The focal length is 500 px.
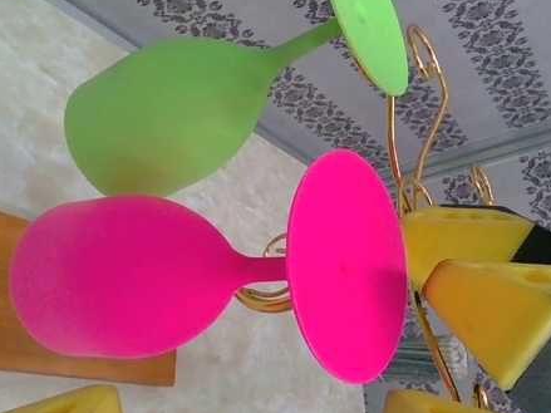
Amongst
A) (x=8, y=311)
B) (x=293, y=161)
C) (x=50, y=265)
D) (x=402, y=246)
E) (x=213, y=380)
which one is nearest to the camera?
(x=402, y=246)

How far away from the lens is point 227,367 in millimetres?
585

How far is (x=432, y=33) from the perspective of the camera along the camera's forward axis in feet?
2.12

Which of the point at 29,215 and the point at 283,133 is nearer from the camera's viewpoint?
the point at 29,215

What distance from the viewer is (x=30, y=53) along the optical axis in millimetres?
468

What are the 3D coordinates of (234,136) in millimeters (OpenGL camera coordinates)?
(-21, 36, -254)

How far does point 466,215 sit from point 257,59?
11.8 centimetres

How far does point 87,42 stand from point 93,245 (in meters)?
0.40

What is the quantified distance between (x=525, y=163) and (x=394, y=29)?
743 millimetres

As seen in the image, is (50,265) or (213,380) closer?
(50,265)

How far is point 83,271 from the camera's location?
202mm

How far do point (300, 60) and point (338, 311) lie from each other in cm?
57.4

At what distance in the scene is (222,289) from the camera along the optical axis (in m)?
0.20

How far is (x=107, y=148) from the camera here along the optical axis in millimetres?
257

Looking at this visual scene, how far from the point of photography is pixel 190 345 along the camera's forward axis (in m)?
0.54

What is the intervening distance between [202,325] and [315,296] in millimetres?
84

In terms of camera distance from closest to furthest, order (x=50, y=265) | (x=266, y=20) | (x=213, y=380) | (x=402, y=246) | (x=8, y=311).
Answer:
(x=402, y=246)
(x=50, y=265)
(x=8, y=311)
(x=213, y=380)
(x=266, y=20)

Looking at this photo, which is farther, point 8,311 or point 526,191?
point 526,191

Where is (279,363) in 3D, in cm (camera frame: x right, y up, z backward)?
(0.5, -21.6, -67.2)

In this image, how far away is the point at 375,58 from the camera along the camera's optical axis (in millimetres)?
204

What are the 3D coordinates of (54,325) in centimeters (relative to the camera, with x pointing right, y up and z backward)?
(-10.1, -5.4, -21.7)

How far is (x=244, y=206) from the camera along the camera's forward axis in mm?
695

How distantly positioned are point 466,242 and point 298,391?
0.54m
